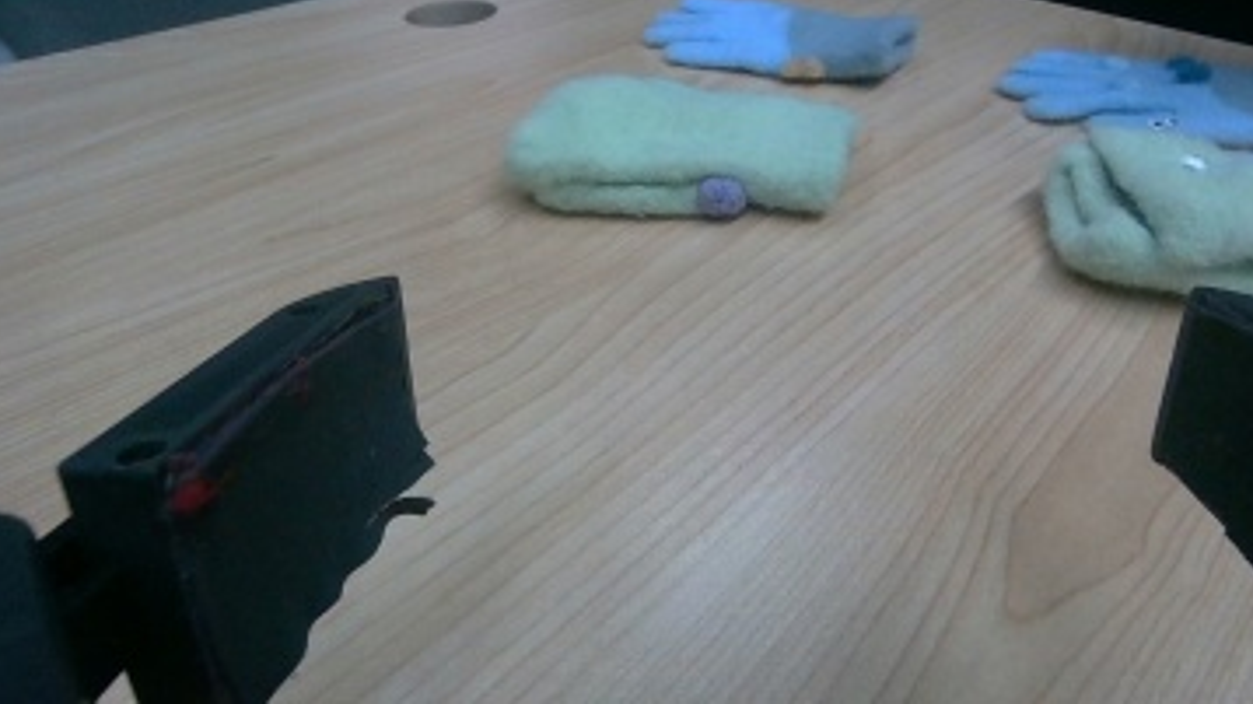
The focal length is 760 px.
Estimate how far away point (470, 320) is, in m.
0.20
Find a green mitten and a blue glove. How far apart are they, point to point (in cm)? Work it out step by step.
Green mitten: at (645, 148), depth: about 24.3 cm
Blue glove: at (743, 33), depth: about 36.4 cm
Gap across the image: about 8.5 cm
Depth gap = 36.4 - 24.3 = 12.1 cm
Total distance = sqrt(gap across the image^2 + depth gap^2) = sqrt(8.5^2 + 12.1^2) = 14.8 cm
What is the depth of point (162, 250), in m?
0.23
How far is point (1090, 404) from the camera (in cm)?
17.9
